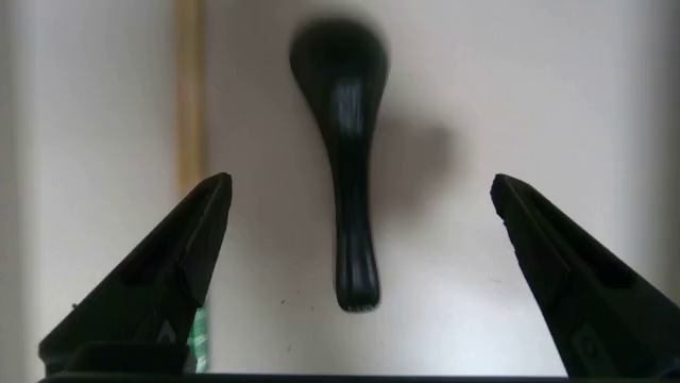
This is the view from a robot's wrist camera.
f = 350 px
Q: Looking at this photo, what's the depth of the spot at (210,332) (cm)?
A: 18.7 cm
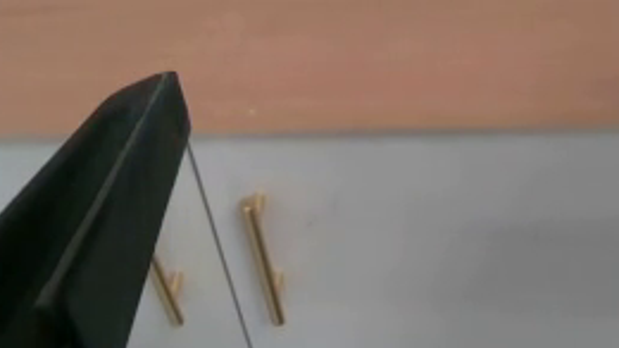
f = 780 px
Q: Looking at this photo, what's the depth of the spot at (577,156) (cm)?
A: 50.1 cm
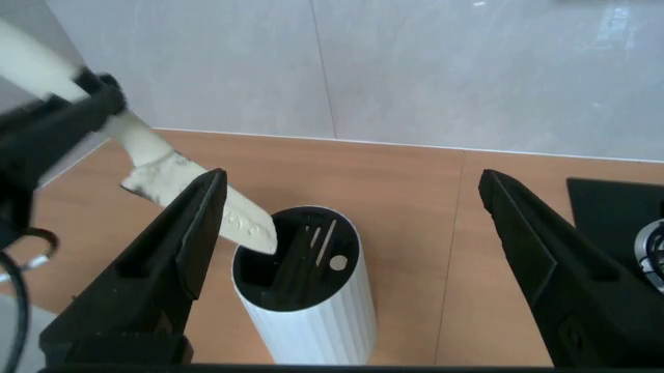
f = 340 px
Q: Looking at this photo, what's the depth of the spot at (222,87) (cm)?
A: 92.9 cm
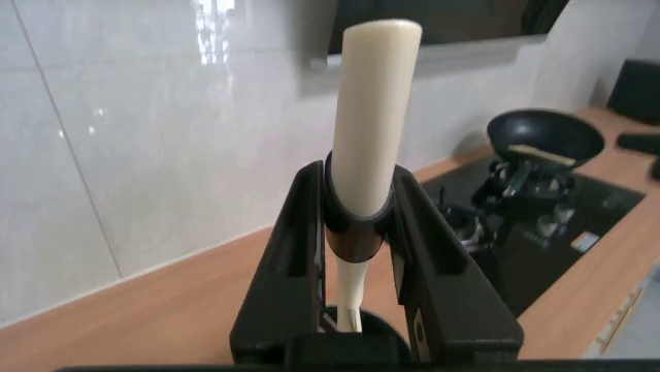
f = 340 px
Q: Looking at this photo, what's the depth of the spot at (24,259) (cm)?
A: 56.0 cm
